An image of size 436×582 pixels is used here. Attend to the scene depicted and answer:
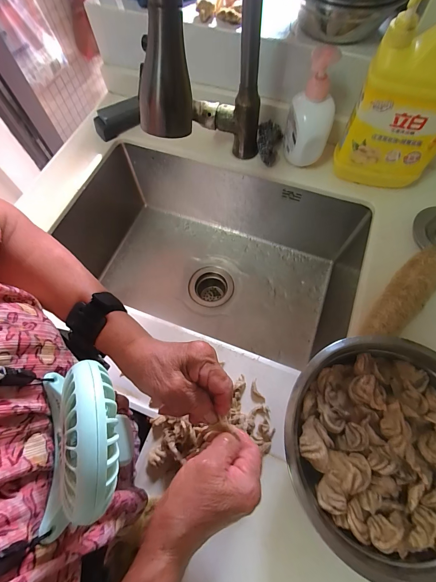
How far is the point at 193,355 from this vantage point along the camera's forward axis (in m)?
0.251

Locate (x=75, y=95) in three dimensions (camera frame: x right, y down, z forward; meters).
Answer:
(-0.746, -1.023, 1.492)

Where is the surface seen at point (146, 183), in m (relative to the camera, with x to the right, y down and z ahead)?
(-0.180, -0.272, 0.720)

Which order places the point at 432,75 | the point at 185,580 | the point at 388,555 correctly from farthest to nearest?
the point at 432,75, the point at 185,580, the point at 388,555

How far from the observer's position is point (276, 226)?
2.244 ft

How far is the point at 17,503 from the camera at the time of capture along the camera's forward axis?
0.158 meters

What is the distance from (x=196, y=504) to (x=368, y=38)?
660 millimetres

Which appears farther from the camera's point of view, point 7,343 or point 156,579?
point 156,579

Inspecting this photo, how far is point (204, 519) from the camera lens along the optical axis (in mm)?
211

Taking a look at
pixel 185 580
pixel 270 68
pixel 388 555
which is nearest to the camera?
pixel 388 555

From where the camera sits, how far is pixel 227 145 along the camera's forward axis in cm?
57.1

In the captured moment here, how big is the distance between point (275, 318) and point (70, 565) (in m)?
0.535

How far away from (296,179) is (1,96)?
4.238ft

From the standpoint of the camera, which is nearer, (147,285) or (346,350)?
(346,350)

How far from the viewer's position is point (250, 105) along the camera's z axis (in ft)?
1.518

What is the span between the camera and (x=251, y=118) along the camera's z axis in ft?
1.586

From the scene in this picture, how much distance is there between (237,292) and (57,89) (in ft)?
4.790

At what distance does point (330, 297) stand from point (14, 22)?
154.6 cm

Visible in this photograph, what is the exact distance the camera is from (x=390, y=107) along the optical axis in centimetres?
39.0

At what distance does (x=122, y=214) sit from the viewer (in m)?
0.710

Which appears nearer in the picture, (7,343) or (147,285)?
(7,343)

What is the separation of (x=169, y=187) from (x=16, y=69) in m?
0.985

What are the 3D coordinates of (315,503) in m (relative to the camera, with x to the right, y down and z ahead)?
(0.102, 0.222, 0.298)
